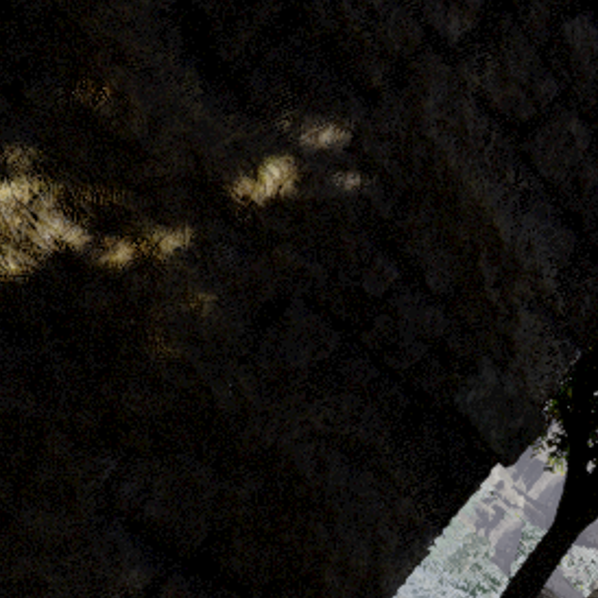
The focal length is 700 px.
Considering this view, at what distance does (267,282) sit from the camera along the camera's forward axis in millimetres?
3137

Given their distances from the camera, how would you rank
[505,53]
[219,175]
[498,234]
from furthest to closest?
1. [498,234]
2. [505,53]
3. [219,175]

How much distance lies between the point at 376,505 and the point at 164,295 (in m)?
1.65

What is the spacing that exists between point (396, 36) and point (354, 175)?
2.15ft

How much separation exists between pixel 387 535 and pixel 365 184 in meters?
1.90

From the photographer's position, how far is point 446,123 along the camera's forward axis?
10.4ft

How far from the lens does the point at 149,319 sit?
3.01m

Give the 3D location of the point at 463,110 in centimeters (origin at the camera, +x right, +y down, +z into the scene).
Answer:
(79, -90, 318)

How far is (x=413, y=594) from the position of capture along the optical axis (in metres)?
23.0

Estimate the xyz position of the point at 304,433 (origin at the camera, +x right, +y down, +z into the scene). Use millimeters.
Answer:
(41, 596, 3496)

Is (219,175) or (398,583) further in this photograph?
(398,583)

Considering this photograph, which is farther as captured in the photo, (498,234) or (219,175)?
(498,234)

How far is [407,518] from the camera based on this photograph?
3.93 metres

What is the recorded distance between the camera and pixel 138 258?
9.49 feet

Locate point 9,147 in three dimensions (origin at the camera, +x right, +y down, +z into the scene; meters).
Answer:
(-1.04, -0.57, 2.57)

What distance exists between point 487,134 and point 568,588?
56.2 meters

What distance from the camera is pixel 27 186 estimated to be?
2643 millimetres

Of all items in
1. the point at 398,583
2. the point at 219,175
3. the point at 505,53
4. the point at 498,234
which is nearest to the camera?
the point at 219,175

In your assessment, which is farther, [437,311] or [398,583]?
[398,583]

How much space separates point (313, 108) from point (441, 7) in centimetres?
77

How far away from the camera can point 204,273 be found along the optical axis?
9.90 feet

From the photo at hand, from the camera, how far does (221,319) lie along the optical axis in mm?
3124

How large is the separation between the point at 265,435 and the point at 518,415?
1467 millimetres
